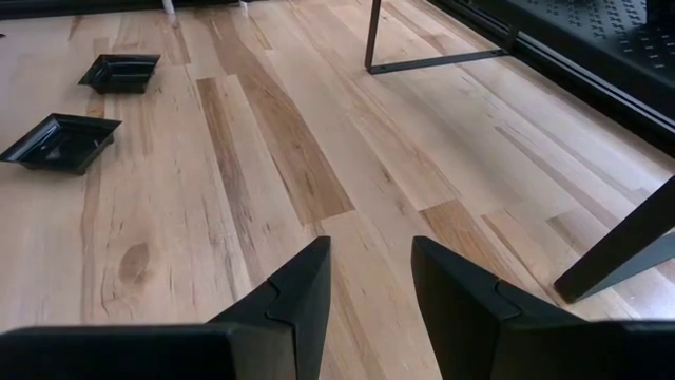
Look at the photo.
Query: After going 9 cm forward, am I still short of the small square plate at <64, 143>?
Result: Yes
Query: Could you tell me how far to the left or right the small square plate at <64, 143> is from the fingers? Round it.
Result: 0.25 m to the left
